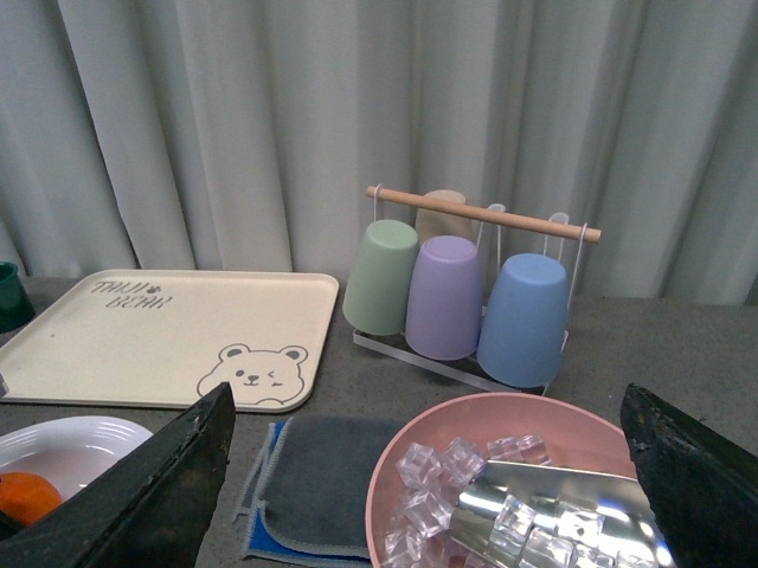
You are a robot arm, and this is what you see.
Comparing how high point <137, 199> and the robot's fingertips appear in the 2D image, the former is higher.
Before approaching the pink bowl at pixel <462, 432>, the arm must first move 54 millimeters right and 203 millimeters down.
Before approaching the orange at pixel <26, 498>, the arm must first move 258 millimeters left and 224 millimeters down.
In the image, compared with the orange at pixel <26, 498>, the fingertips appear higher.
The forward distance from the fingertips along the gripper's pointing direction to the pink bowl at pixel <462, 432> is 179 millimeters.
